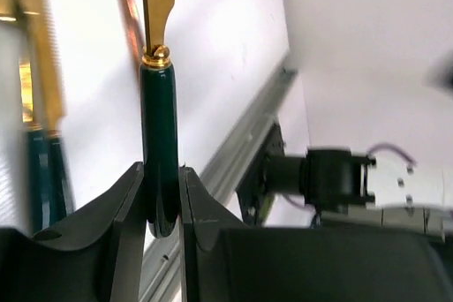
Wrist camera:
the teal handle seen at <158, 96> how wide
11 mm
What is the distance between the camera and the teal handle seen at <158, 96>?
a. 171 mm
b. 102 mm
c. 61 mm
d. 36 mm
b
